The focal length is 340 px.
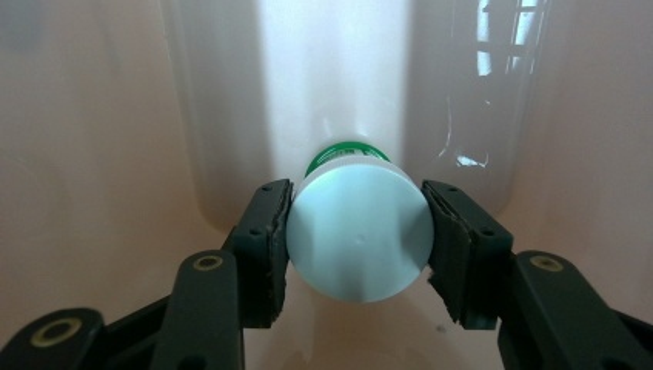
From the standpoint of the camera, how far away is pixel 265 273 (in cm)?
7.3

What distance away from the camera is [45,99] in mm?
135

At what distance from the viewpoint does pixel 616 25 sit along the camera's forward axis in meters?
0.126

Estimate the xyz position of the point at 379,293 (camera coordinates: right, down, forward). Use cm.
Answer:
(1.4, 2.9, 9.0)

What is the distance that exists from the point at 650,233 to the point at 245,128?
0.657 ft

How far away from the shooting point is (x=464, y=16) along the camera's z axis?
0.125 meters

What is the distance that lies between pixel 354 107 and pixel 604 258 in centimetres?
15.0

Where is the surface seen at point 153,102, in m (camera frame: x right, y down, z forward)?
(-0.071, -0.034, 0.136)

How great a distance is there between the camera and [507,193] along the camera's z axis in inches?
5.98

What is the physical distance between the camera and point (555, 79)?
0.437ft

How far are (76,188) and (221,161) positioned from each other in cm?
6.8

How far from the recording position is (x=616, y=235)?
0.163 metres

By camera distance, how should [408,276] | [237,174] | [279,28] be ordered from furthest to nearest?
[237,174] > [279,28] > [408,276]

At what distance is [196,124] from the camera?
140mm

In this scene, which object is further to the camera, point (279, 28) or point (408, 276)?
point (279, 28)

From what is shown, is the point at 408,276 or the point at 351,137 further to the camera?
the point at 351,137

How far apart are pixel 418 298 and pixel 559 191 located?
84 mm

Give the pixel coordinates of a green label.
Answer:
(345, 150)
